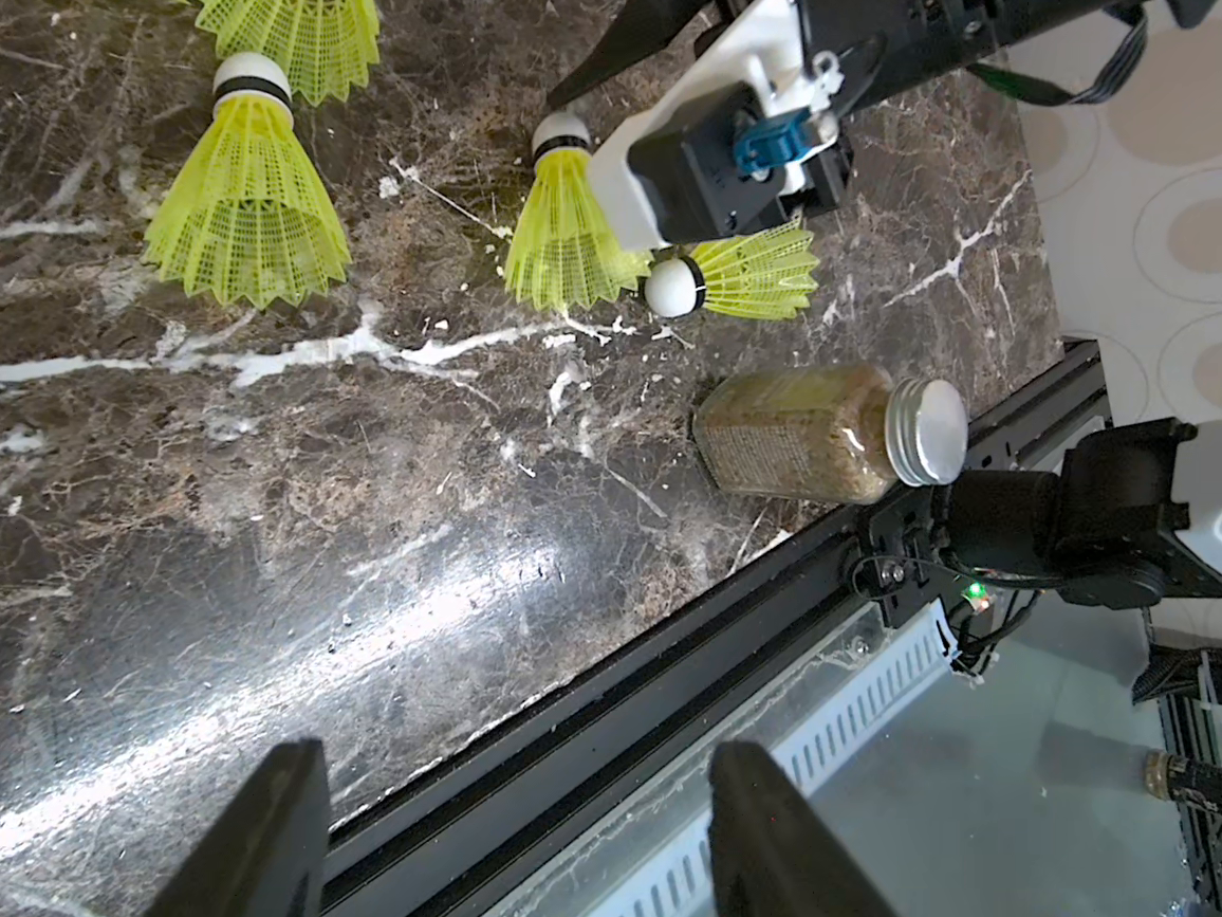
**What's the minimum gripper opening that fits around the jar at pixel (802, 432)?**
The jar at pixel (802, 432) has a width of 0.058m.

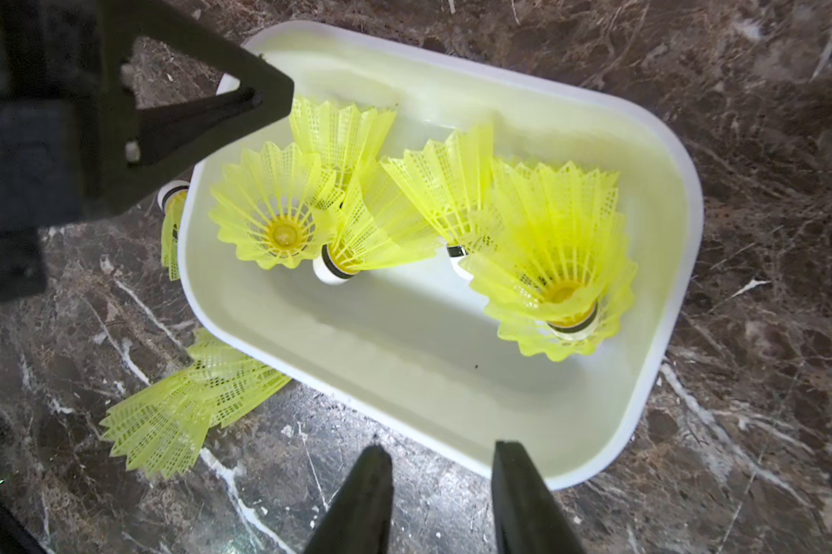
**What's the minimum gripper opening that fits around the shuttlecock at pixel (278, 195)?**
The shuttlecock at pixel (278, 195) has a width of 0.067m.

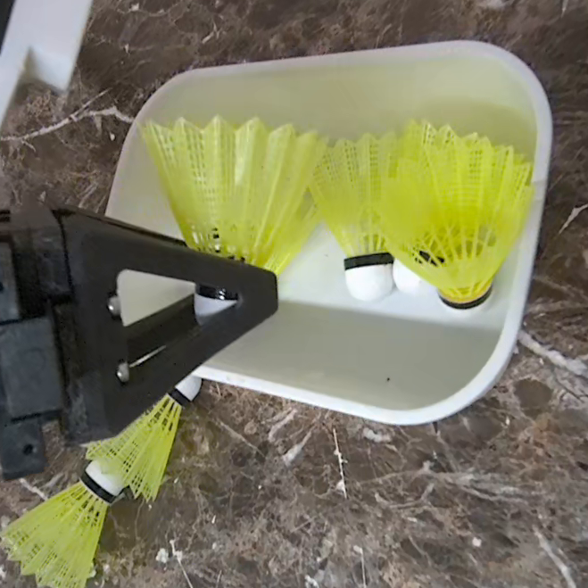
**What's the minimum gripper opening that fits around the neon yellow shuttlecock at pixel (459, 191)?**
The neon yellow shuttlecock at pixel (459, 191) has a width of 0.063m.

